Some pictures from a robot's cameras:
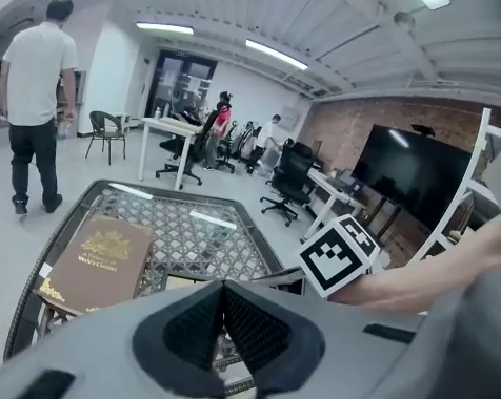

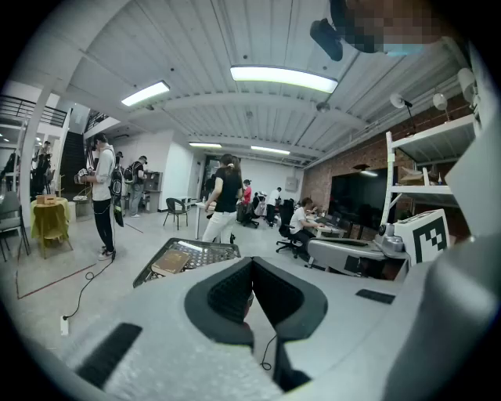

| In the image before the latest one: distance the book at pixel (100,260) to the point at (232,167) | 10.9 ft. |
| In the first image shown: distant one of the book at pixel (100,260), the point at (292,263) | The point at (292,263). |
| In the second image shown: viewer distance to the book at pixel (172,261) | 1.9 ft. |
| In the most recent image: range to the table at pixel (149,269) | 1.6 ft. |
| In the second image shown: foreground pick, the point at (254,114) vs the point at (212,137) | The point at (254,114). |
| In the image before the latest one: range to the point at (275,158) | 13.9 ft. |
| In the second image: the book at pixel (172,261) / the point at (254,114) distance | 9.5 ft. |
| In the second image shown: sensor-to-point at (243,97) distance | 5.4 ft. |
